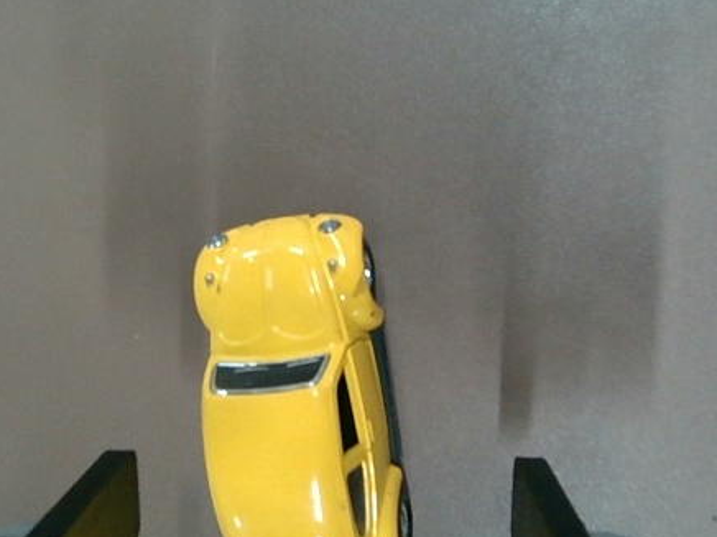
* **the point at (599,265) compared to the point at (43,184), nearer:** The point at (599,265)
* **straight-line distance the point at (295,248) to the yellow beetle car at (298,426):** 4.2 cm
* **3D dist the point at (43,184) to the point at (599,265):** 17.0 cm
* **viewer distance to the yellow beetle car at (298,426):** 15.1 cm
